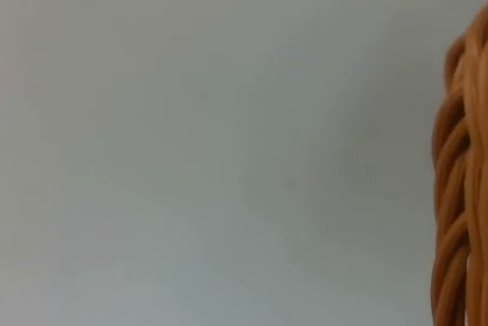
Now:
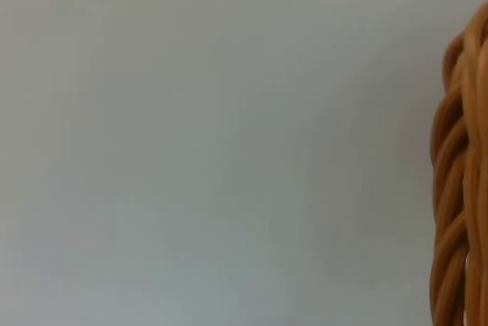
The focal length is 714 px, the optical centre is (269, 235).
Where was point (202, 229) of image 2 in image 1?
[119, 166]
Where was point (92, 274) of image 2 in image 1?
[23, 225]
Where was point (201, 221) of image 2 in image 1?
[116, 159]
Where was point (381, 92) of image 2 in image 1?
[264, 7]
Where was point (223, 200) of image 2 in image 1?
[133, 135]
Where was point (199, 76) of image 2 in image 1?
[82, 25]
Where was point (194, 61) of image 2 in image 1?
[74, 11]
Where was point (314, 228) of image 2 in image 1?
[227, 145]
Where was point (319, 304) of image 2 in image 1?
[247, 214]
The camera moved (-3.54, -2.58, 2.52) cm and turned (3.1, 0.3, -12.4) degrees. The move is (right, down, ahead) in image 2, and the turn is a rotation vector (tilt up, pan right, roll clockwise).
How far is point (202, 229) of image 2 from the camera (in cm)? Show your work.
Same point in image 1: (119, 166)
Lens distortion: small
Without the rotation = (119, 166) rotated by (-3.1, -0.3, 12.4) degrees = (130, 174)
Parallax in x = 130 - 202 = -72 px
Pixels from centre = 130 - 269 = -139 px
Depth = (focal length * move right - pixels from centre * move ahead) / parallax = (714 * (-3.54) - (-139) * 2.52) / (-72) = (-2527.56 - (-350.28)) / (-72) = -2177.28 / (-72) = 30.2 cm
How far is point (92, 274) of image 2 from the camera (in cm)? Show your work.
Same point in image 1: (23, 225)
Lens distortion: small
Without the rotation = (23, 225) rotated by (-3.1, -0.3, 12.4) degrees = (23, 210)
Parallax in x = 23 - 92 = -69 px
Pixels from centre = 23 - 269 = -246 px
Depth = (focal length * move right - pixels from centre * move ahead) / parallax = (714 * (-3.54) - (-246) * 2.52) / (-69) = (-2527.56 - (-619.92)) / (-69) = -1907.64 / (-69) = 27.6 cm
